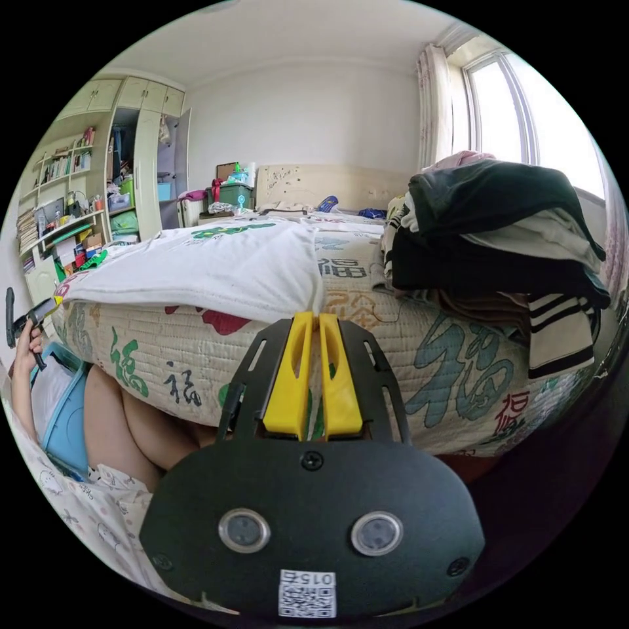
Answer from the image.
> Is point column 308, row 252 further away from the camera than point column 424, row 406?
Yes.
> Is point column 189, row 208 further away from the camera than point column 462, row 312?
Yes.
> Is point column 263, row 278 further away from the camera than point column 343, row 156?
No.
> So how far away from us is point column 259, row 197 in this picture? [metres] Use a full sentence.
From where the picture was taken, point column 259, row 197 is about 3.794 m away.
